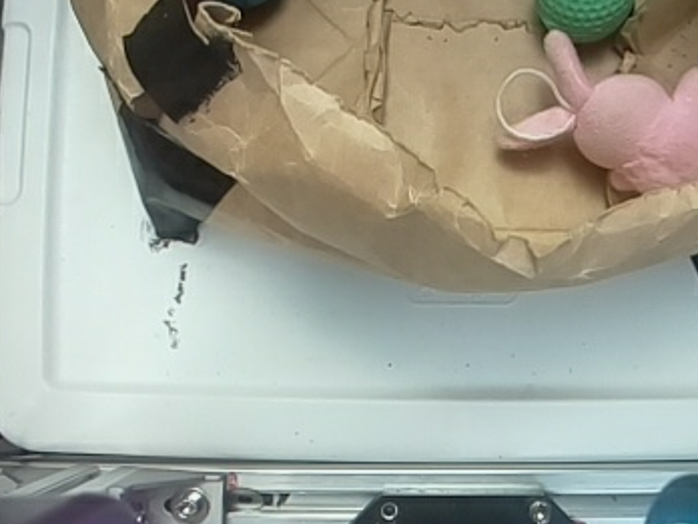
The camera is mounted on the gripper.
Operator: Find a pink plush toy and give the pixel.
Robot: (x=644, y=125)
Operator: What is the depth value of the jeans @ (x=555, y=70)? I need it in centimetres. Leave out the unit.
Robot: no jeans in view
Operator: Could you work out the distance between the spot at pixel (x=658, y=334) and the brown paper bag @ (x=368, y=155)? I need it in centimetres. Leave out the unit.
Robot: 17.6
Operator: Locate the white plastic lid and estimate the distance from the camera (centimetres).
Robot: (x=446, y=354), 28.3 centimetres
